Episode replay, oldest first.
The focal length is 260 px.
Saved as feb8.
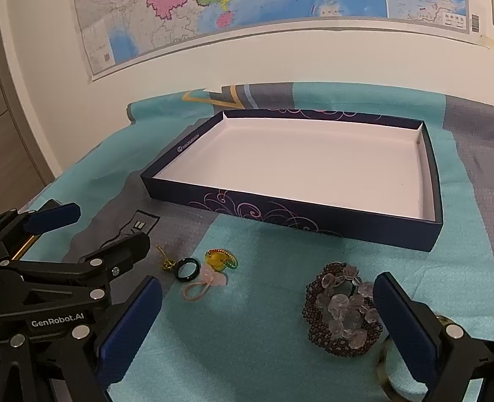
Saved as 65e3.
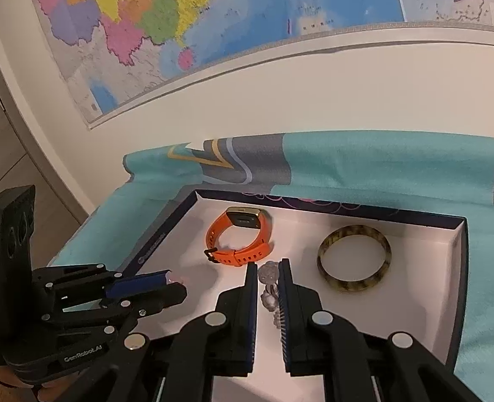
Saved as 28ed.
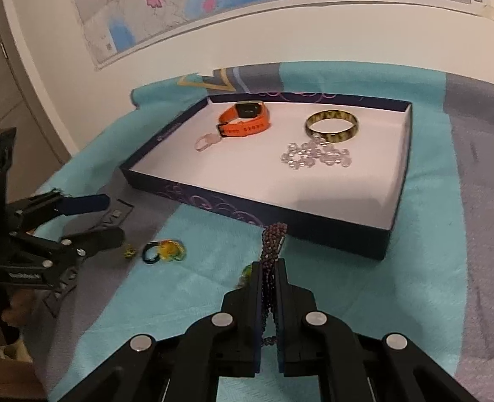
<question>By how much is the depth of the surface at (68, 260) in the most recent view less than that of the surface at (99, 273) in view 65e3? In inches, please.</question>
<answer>1.3 inches</answer>
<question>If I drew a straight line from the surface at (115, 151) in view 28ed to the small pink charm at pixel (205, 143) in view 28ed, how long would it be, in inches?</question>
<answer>about 7.8 inches</answer>
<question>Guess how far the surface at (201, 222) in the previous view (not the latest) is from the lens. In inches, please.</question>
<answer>about 12.3 inches</answer>
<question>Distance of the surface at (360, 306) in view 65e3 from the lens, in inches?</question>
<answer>about 6.4 inches</answer>
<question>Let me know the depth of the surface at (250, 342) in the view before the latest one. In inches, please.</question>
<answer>about 2.8 inches</answer>
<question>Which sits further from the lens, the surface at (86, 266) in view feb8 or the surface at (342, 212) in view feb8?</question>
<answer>the surface at (342, 212) in view feb8</answer>
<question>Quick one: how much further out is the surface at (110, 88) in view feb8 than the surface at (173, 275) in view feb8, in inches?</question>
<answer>about 16.6 inches</answer>
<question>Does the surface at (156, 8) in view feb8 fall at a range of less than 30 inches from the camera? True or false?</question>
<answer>true</answer>
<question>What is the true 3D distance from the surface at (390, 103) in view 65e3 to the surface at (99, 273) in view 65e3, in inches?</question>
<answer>about 12.3 inches</answer>
